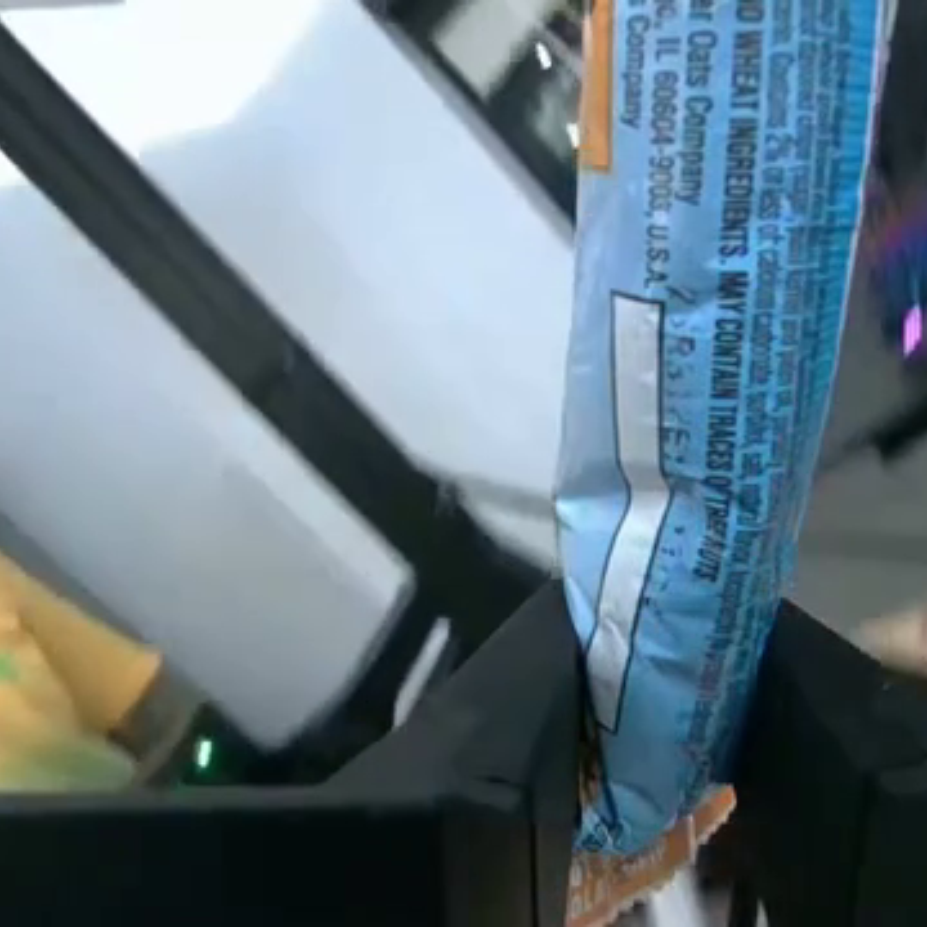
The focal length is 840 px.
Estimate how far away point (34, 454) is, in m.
2.772
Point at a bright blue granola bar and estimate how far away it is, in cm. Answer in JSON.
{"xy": [719, 336], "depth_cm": 6.6}
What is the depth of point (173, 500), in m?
2.818
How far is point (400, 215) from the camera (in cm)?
305.6
